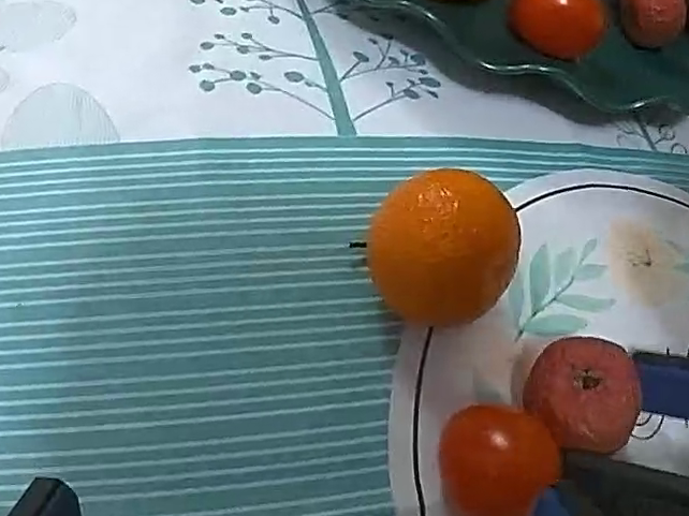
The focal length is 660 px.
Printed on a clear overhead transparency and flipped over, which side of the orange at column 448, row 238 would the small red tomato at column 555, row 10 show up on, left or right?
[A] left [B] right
A

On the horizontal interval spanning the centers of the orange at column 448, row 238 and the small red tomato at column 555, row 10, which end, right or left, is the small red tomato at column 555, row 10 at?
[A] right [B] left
A

